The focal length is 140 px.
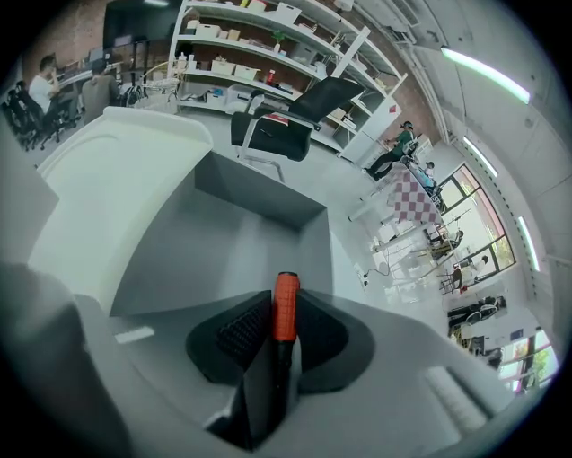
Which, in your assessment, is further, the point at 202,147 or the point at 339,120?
the point at 339,120

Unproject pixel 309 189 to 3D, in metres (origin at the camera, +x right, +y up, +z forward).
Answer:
(0.250, 0.418, 1.405)

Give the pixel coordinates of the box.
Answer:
(259, 192)

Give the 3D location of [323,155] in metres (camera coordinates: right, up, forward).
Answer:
(0.642, 1.238, 2.082)

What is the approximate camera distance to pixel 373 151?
239.8 cm

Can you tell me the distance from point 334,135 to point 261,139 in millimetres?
2498

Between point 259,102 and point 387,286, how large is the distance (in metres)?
2.63

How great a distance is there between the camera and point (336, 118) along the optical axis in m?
1.68

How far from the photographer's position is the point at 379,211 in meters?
1.99

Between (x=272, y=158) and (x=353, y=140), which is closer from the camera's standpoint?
(x=272, y=158)

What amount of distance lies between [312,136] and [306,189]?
128.7 cm

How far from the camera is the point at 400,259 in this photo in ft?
5.32

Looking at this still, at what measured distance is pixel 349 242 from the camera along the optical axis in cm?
128.3

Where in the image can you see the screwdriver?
[284, 312]

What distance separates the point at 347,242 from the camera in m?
1.26

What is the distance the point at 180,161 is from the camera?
7.9 cm

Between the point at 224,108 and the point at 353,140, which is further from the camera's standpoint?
the point at 353,140

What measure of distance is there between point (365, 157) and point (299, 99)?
8.107 ft

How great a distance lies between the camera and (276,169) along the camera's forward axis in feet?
4.39
